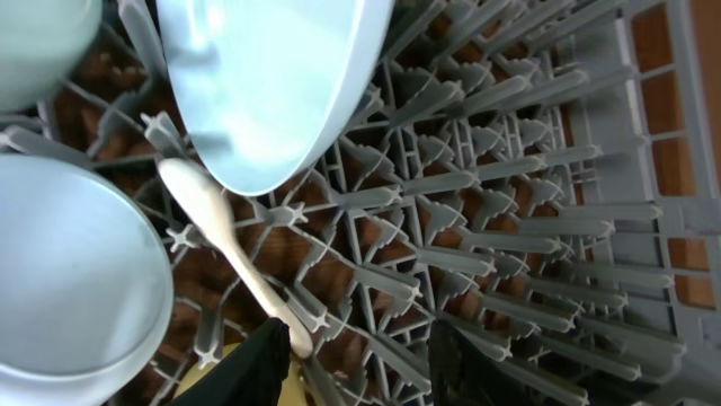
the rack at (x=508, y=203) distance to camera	30.6cm.
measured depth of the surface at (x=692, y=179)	29.8cm.
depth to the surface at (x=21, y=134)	14.3cm.
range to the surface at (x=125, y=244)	16.8cm.
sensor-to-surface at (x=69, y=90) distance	21.6cm.
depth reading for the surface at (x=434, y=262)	26.8cm.
